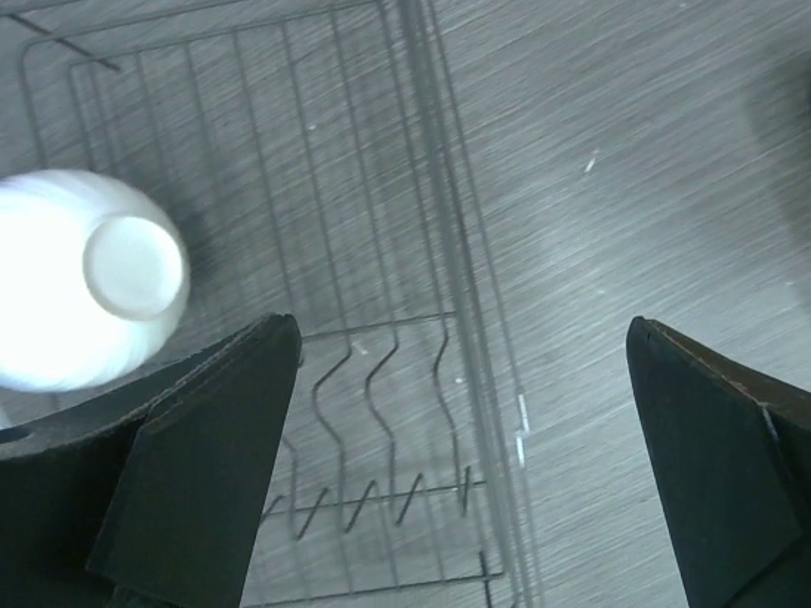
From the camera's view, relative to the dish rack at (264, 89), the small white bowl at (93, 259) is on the left.
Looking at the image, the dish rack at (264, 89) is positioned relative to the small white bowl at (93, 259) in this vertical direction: up.
